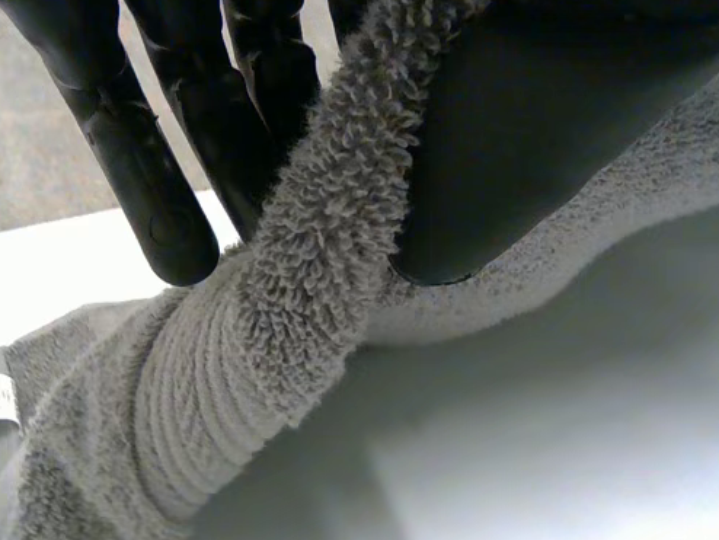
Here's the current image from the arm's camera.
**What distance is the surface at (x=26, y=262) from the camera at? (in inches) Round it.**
That's 21 inches.

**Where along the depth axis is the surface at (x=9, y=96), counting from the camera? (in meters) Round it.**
Maybe 0.60 meters.

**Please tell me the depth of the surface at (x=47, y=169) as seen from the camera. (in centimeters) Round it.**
Roughly 64 centimeters from the viewpoint.

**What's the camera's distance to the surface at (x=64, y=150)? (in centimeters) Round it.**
I'd say 64 centimeters.

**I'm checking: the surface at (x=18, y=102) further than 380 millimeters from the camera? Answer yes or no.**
yes

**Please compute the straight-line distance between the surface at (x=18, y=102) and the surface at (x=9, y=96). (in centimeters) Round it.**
Close to 1 centimeter.

